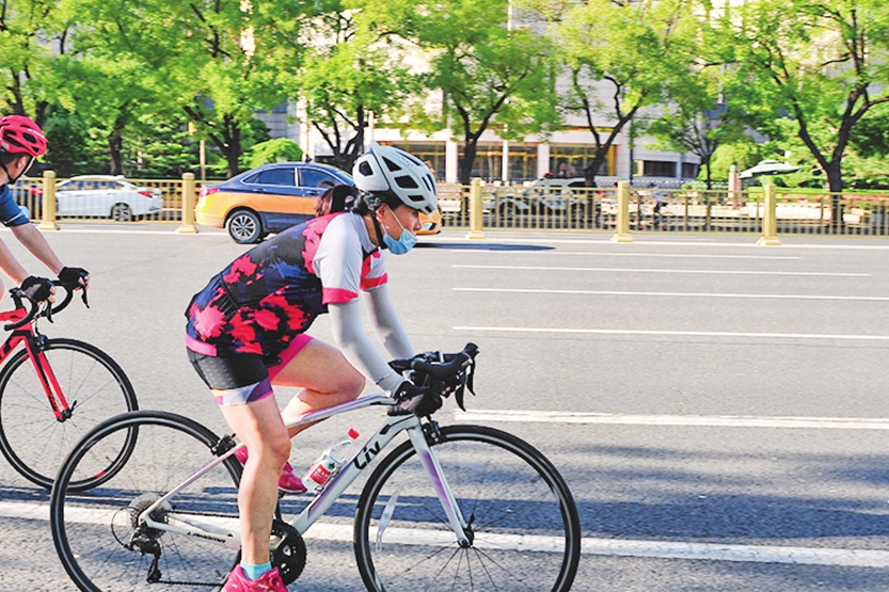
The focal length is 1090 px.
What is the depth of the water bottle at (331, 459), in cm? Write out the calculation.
Endpoints: (358, 432), (307, 485)
Real size ≈ 25.1 cm
Apparent size = sqrt((358 - 307)^2 + (485 - 432)^2) = 74 px
Depth = focal length * real size / apparent size = 1090 * 25.1 / 74 = 369.7 cm
